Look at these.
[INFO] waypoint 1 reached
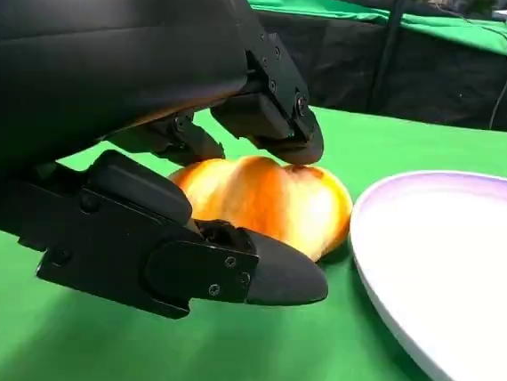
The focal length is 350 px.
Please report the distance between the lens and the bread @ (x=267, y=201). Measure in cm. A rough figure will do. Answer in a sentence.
It's roughly 13 cm from the lens.
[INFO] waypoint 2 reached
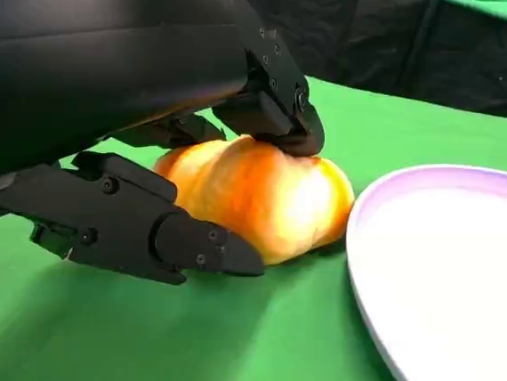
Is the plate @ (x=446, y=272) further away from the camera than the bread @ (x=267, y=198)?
yes
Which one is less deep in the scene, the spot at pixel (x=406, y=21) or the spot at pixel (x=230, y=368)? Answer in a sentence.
The spot at pixel (x=230, y=368) is nearer.
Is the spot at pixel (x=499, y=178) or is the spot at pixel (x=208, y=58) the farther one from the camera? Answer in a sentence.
It would be the spot at pixel (x=499, y=178).
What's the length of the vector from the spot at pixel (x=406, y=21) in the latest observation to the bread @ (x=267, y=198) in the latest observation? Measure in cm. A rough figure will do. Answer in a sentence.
The distance is about 68 cm.
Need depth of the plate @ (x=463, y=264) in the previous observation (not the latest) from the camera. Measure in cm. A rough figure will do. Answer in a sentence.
That's 19 cm.
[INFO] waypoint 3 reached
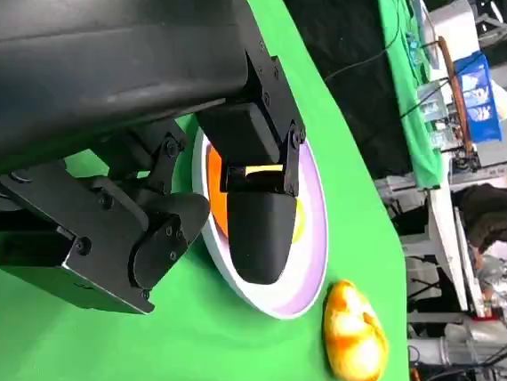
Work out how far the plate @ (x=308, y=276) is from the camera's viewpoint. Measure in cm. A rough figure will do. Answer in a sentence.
The depth is 33 cm.
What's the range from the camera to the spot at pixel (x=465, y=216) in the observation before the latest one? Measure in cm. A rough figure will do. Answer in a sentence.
That's 20 cm.
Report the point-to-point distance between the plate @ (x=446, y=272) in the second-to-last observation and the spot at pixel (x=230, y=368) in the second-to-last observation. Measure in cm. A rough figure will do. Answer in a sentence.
They're about 12 cm apart.
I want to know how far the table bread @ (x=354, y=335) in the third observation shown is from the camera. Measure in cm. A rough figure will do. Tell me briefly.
Estimated at 34 cm.
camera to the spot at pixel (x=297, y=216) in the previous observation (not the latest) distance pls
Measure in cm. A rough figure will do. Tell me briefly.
Looks like 14 cm.
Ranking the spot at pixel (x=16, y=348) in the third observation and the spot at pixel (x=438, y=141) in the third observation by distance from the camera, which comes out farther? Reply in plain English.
The spot at pixel (x=438, y=141) in the third observation, I'd say.
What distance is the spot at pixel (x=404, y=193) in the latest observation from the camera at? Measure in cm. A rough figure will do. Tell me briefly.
Approximately 108 cm.
